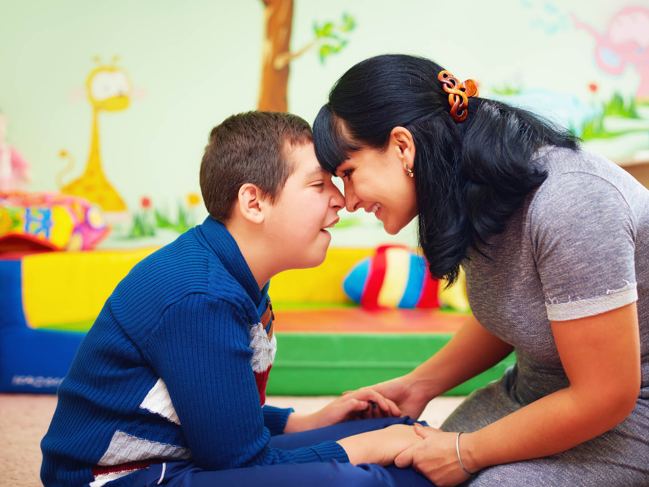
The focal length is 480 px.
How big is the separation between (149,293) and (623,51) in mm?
3362

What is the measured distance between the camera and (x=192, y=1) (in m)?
2.81

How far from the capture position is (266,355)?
37.2 inches

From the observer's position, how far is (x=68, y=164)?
2813 mm

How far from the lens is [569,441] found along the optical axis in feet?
2.54

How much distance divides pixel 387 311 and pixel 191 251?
1.65 metres

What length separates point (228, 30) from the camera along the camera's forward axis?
111 inches

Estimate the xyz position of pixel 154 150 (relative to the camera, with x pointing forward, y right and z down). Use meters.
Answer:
(2.83, -1.01, -0.55)

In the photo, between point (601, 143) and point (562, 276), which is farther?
point (601, 143)

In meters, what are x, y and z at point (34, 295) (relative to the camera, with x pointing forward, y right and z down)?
(2.06, -1.25, 0.23)

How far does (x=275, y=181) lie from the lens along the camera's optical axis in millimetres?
949

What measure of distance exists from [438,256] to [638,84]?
2.98 meters

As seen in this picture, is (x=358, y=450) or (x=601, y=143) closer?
(x=358, y=450)

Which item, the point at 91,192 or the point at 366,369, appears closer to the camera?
the point at 366,369

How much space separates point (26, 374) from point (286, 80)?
202 cm

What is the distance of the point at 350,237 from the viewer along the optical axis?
2.93 metres

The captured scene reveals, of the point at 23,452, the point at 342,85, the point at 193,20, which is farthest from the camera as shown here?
the point at 193,20

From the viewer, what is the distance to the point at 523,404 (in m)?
1.03

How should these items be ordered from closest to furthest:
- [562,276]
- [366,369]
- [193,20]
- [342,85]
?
1. [562,276]
2. [342,85]
3. [366,369]
4. [193,20]

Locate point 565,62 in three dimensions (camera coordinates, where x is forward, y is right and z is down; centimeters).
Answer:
(299, 150, -112)

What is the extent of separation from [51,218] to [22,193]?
2.36 ft

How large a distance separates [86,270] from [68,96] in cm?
126

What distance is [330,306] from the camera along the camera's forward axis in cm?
251
